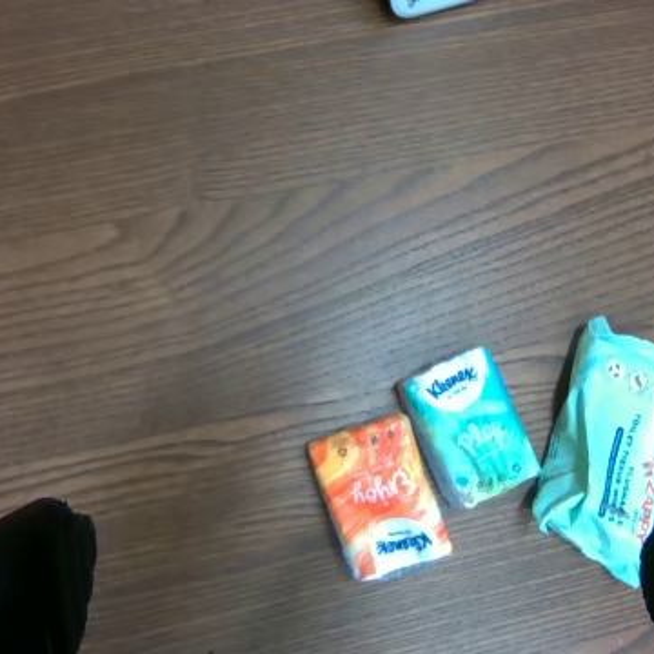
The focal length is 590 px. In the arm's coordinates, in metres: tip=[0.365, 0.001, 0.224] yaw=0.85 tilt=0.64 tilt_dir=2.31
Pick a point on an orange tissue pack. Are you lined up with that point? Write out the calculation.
Orange tissue pack: pixel (367, 460)
Going straight down, the gripper lands at: (328, 467)
Gap right in the image ≈ 0.019 m
Gap up in the image ≈ 0.004 m
Image right, in the arm's axes = (cos(yaw), sin(yaw)) = (cos(0.85), sin(0.85)) = (0.660, 0.751)
Image up, in the arm's axes = (-sin(yaw), cos(yaw)) = (-0.751, 0.660)
Move = gap right × image right + gap up × image up = 0.019 × (0.660, 0.751) + 0.004 × (-0.751, 0.660) = (0.010, 0.017) m
New position = tip + move = (0.365, 0.001) + (0.010, 0.017) = (0.375, 0.018) m
Length of the move = √(0.010² + 0.017²) = 0.01972 m
Lined up (within 0.02 m)? 0.01972 < 0.02, so yes
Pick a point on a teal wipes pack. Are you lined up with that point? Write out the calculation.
Teal wipes pack: pixel (622, 435)
Going straight down, the gripper lands at: (328, 467)
Gap right in the image ≈ 0.156 m
Gap up in the image ≈ 0.018 m
Image right, in the arm's axes = (cos(yaw), sin(yaw)) = (cos(0.85), sin(0.85)) = (0.660, 0.751)
Image up, in the arm's axes = (-sin(yaw), cos(yaw)) = (-0.751, 0.660)
Move = gap right × image right + gap up × image up = 0.156 × (0.660, 0.751) + 0.018 × (-0.751, 0.660) = (0.089, 0.129) m
New position = tip + move = (0.365, 0.001) + (0.089, 0.129) = (0.454, 0.130) m
Length of the move = √(0.089² + 0.129²) = 0.157 m
Lined up (within 0.02 m)? 0.157 ≥ 0.02, so no
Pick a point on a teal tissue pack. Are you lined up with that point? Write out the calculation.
Teal tissue pack: pixel (456, 398)
Going straight down, the gripper lands at: (328, 467)
Gap right in the image ≈ 0.065 m
Gap up in the image ≈ 0.035 m
Image right, in the arm's axes = (cos(yaw), sin(yaw)) = (cos(0.85), sin(0.85)) = (0.660, 0.751)
Image up, in the arm's axes = (-sin(yaw), cos(yaw)) = (-0.751, 0.660)
Move = gap right × image right + gap up × image up = 0.065 × (0.660, 0.751) + 0.035 × (-0.751, 0.660) = (0.017, 0.072) m
New position = tip + move = (0.365, 0.001) + (0.017, 0.072) = (0.382, 0.073) m
Length of the move = √(0.017² + 0.072²) = 0.074 m
Lined up (within 0.02 m)? 0.074 ≥ 0.02, so no
